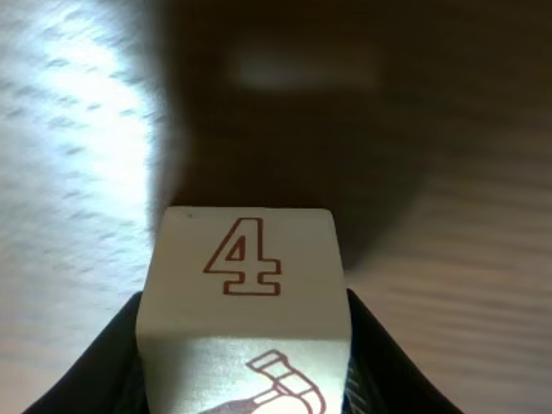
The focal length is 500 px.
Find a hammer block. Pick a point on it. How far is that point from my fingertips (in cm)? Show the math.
Where the fingertips would meet: pixel (235, 334), depth ≈ 9.5 cm
Hammer block: pixel (243, 324), depth ≈ 7.4 cm
Ahead = object depth − fingertip depth = 7.4 − 9.5 = -2.1 cm
Right of the fingertips ≈ 0.1 cm
Down from the fingertips ≈ -0.9 cm
Distance = √(ahead² + right² + down²) = √((-2.1)² + 0.1² + (-0.9)²) = 2.3 cm
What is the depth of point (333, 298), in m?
0.08
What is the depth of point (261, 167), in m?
0.09
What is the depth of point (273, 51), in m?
0.08
